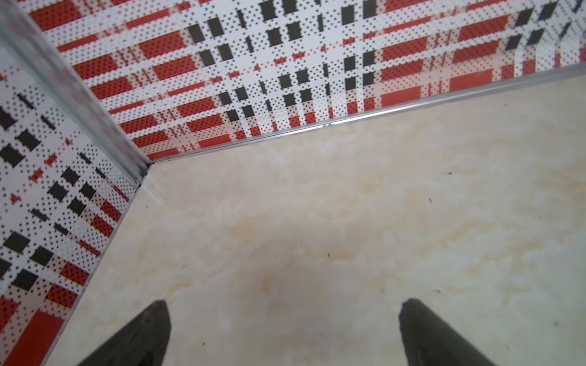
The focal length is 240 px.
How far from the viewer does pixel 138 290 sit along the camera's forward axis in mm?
287

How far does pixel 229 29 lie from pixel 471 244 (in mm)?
391

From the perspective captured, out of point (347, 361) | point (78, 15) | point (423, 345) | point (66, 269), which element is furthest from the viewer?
point (66, 269)

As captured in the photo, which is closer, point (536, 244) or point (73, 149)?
point (536, 244)

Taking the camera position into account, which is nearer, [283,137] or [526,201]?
[526,201]

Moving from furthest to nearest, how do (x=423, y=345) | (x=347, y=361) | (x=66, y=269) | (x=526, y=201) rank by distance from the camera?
(x=66, y=269) > (x=526, y=201) > (x=347, y=361) > (x=423, y=345)

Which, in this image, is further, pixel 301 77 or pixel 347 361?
pixel 301 77

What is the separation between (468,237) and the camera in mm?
245

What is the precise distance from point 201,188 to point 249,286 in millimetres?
184

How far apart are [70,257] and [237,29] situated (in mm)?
405

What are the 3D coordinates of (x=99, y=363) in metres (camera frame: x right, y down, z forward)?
(-0.051, 0.044, 0.063)

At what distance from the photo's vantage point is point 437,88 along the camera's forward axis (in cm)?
43.0

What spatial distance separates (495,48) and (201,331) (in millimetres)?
562

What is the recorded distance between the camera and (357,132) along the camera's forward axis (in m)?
0.38

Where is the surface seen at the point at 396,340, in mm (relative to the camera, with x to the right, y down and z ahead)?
(85, 122, 204)

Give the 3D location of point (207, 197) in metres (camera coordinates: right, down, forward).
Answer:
(-0.130, 0.021, 0.363)

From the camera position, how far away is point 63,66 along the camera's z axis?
0.35m

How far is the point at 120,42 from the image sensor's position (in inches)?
13.56

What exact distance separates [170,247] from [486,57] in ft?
1.84

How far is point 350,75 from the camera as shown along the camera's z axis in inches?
16.21

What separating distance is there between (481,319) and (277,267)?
183 mm

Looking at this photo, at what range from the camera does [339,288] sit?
240 millimetres

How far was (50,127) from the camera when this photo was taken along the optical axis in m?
0.35
